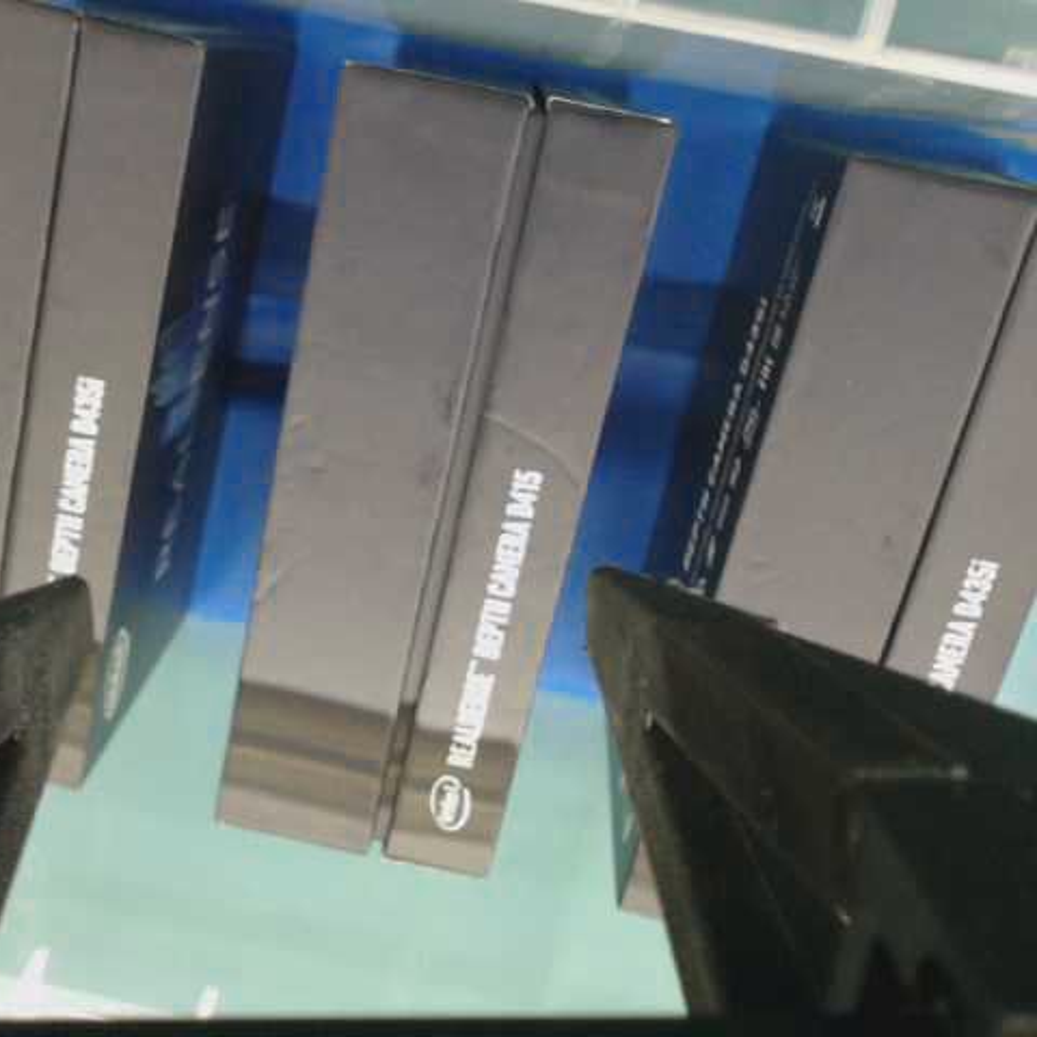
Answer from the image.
(1) gripper aperture needed for the box at (x=601, y=167)?
Solution: Roughly 21 mm.
(2) The length of the box at (x=601, y=167) is what?
Solution: Roughly 144 mm.
(3) I want to know how far the box at (x=601, y=167) is from the camera.
Solution: Roughly 224 mm.
